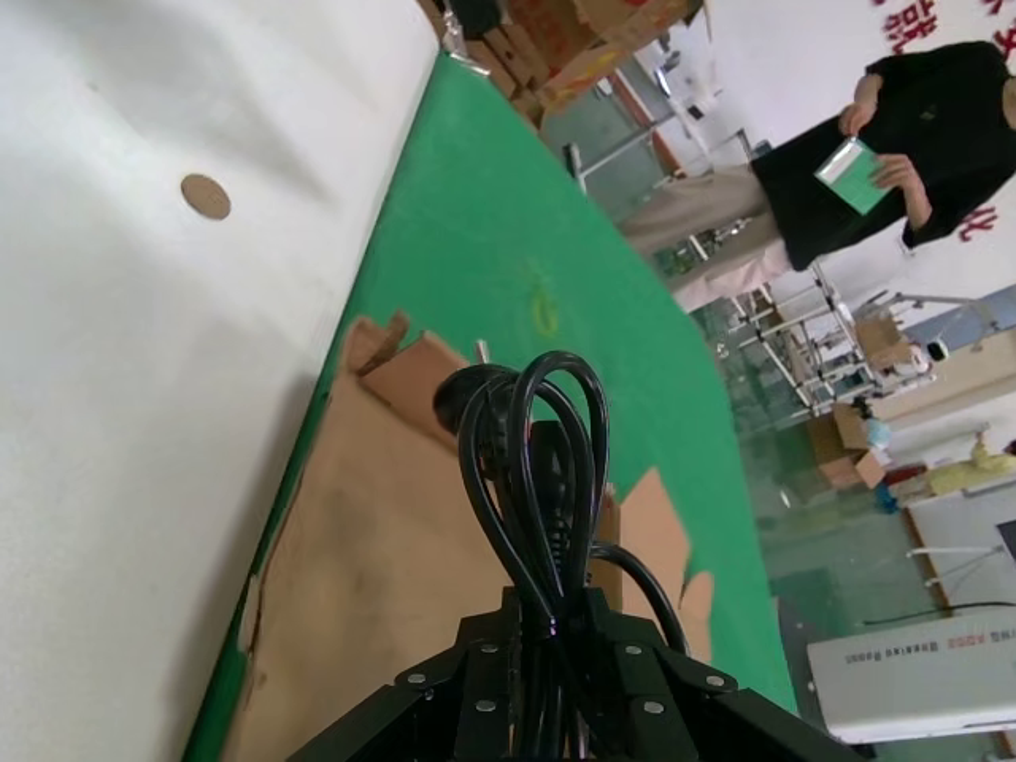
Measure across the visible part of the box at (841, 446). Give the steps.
Actual span ≈ 56.7 cm
Endpoints: (829, 415), (857, 484)
Span in pixels = √((857 - 829)² + (484 - 415)²) = 74 px
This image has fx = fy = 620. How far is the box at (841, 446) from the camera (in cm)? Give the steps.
Distance = focal length × actual span / span in pixels = 620 × 56.7 / 74 = 475.1 cm
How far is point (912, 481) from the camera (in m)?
5.49
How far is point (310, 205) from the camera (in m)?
0.38
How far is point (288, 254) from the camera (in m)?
0.34
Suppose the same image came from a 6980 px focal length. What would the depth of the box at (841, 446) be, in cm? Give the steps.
Distance = focal length × actual span / span in pixels = 6980 × 56.7 / 74 = 5348.2 cm
